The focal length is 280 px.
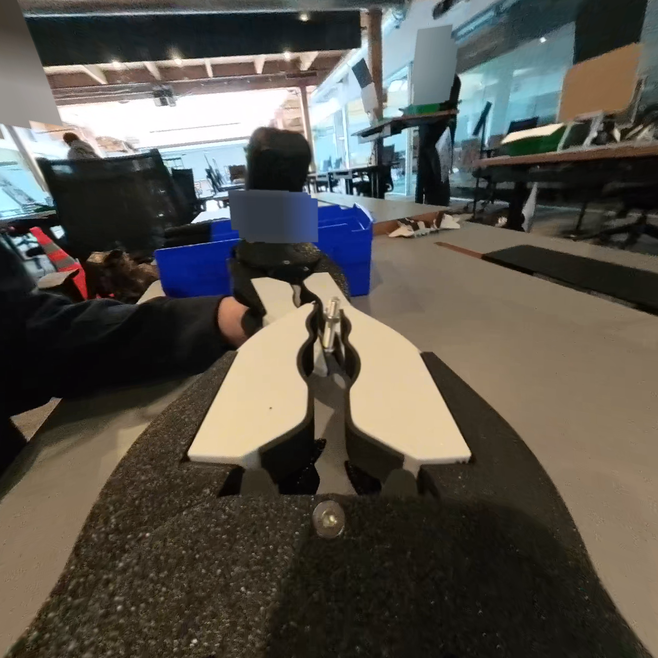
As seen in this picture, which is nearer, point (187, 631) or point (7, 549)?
point (187, 631)

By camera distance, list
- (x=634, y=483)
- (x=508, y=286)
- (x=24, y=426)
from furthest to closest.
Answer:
1. (x=508, y=286)
2. (x=24, y=426)
3. (x=634, y=483)

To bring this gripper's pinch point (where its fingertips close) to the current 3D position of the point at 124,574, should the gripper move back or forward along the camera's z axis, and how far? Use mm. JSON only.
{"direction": "back", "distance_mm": 101}

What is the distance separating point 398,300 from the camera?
14.81 inches

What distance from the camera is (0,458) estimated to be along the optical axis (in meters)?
0.21

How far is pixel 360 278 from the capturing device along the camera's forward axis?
38.4 centimetres

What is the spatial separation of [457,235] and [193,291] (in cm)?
54.9

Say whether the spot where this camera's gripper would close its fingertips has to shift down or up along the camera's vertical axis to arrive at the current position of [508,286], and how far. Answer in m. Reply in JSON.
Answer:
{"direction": "up", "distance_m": 0.047}

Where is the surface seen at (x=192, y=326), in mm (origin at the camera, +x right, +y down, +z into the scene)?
(-132, -2, 267)

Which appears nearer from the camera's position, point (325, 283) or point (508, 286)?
point (325, 283)

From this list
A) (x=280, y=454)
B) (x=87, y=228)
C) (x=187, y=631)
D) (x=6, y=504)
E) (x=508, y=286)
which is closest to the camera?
(x=187, y=631)

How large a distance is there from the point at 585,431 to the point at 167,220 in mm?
1581

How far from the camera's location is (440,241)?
1.934 feet

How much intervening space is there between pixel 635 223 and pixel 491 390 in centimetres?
287.7

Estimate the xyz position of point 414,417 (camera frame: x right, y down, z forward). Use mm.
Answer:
(22, 23, 71)

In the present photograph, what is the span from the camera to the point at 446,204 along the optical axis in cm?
336.9

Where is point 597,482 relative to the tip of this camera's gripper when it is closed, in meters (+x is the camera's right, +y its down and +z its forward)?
(0.149, 0.095, 0.010)

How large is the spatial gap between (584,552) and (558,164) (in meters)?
2.18

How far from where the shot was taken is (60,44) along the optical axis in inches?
136.38

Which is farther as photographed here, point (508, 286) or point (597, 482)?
point (508, 286)

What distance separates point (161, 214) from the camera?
129.4 centimetres

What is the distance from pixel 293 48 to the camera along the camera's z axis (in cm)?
411.6

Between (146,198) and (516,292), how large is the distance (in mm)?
1495

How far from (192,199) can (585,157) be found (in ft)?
10.90

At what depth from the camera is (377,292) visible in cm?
40.8

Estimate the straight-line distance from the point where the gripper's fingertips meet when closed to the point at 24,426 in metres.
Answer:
0.32

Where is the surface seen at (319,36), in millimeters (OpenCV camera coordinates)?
(-146, -4365, 4125)
